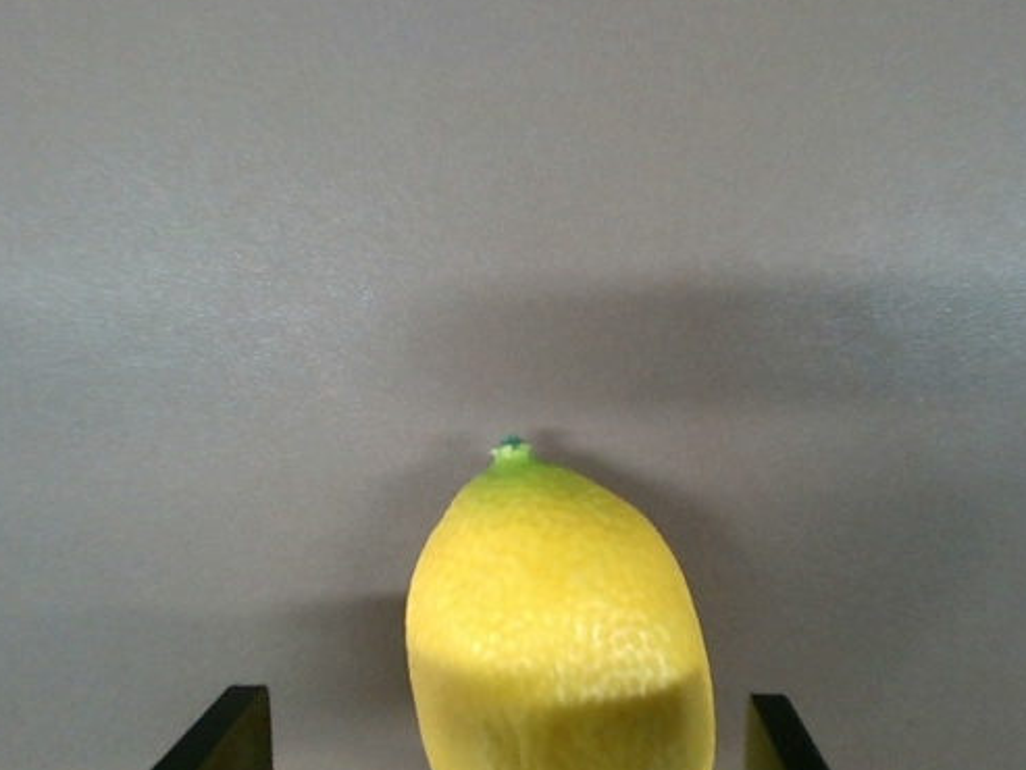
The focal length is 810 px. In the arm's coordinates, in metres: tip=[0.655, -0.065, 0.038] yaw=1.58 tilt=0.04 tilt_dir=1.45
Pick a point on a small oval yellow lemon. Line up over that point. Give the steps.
Small oval yellow lemon: at (560, 681)
Going straight down, the gripper lands at: (509, 732)
Offset right in the image ~ 0.010 m
Offset up in the image ~ 0.018 m
Image right, in the arm's axes = (cos(yaw), sin(yaw)) = (cos(1.58), sin(1.58)) = (-0.009, 1.000)
Image up, in the arm's axes = (-sin(yaw), cos(yaw)) = (-1.000, -0.009)
Move = offset right * image right + offset up * image up = 0.010 * (-0.009, 1.000) + 0.018 * (-1.000, -0.009) = (-0.018, 0.010) m
New position = tip + move = (0.655, -0.065) + (-0.018, 0.010) = (0.637, -0.055) m
Length of the move = sqrt((-0.018)**2 + 0.010**2) = 0.021 m
Already lined up (within 0.02 m)? 0.021 >= 0.02, so no
